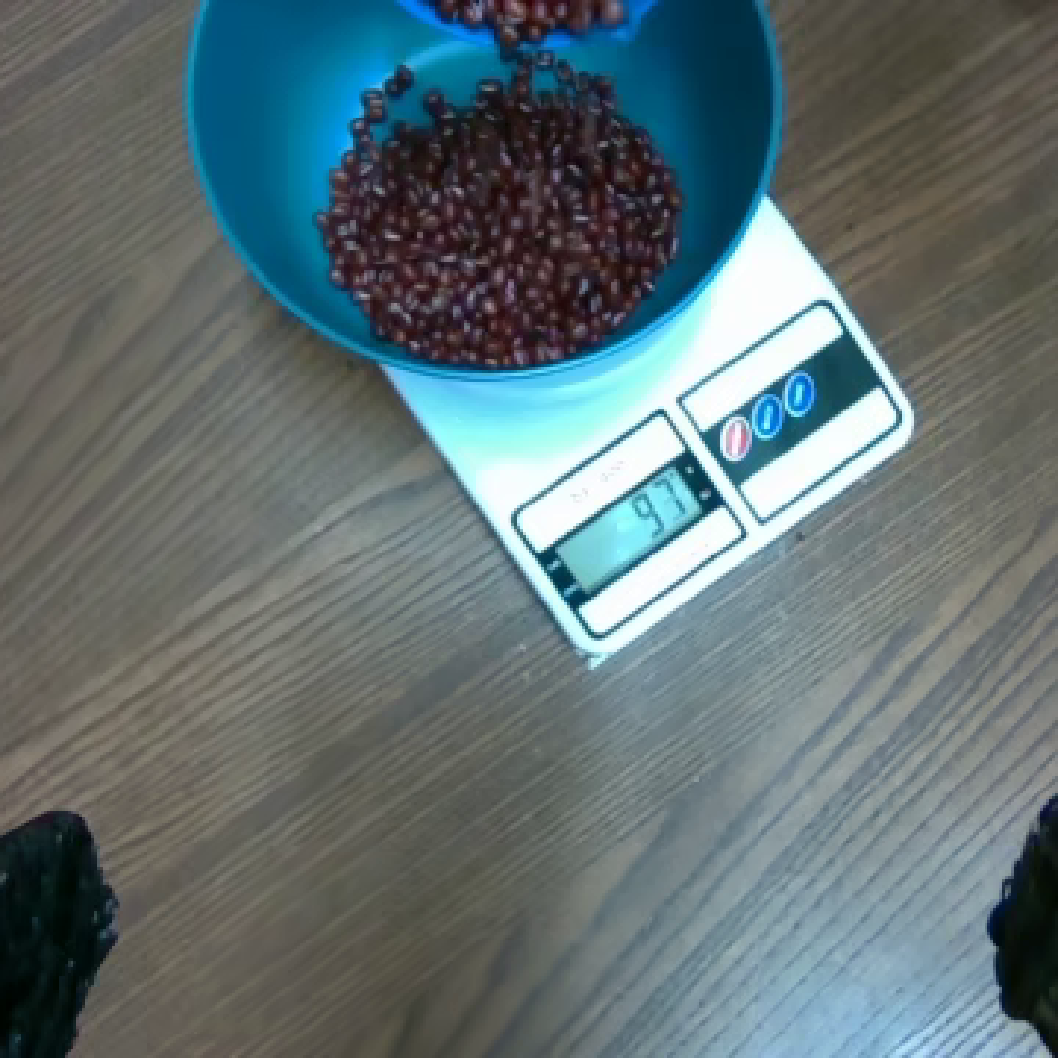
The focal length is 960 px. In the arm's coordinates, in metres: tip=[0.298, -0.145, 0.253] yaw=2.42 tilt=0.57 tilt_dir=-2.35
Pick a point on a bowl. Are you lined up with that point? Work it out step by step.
Bowl: pixel (263, 148)
Going straight down, the gripper lands at: (546, 701)
Offset right in the image ≈ -0.091 m
Offset up in the image ≈ 0.176 m
Image right, in the arm's axes = (cos(yaw), sin(yaw)) = (cos(2.42), sin(2.42)) = (-0.751, 0.661)
Image up, in the arm's axes = (-sin(yaw), cos(yaw)) = (-0.661, -0.751)
Move = offset right * image right + offset up * image up = -0.091 * (-0.751, 0.661) + 0.176 * (-0.661, -0.751) = (-0.048, -0.192) m
New position = tip + move = (0.298, -0.145) + (-0.048, -0.192) = (0.250, -0.337) m
Length of the move = sqrt((-0.048)^2 + (-0.192)^2) = 0.198 m
Lined up (within 0.02 m)? 0.198 >= 0.02, so no
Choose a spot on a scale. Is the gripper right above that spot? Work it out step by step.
Scale: pixel (703, 471)
Going straight down, the gripper lands at: (546, 701)
Offset right in the image ≈ 0.057 m
Offset up in the image ≈ 0.084 m
Image right, in the arm's axes = (cos(yaw), sin(yaw)) = (cos(2.42), sin(2.42)) = (-0.751, 0.661)
Image up, in the arm's axes = (-sin(yaw), cos(yaw)) = (-0.661, -0.751)
Move = offset right * image right + offset up * image up = 0.057 * (-0.751, 0.661) + 0.084 * (-0.661, -0.751) = (-0.098, -0.025) m
New position = tip + move = (0.298, -0.145) + (-0.098, -0.025) = (0.200, -0.170) m
Length of the move = sqrt((-0.098)^2 + (-0.025)^2) = 0.101 m
Lined up (within 0.02 m)? 0.101 >= 0.02, so no
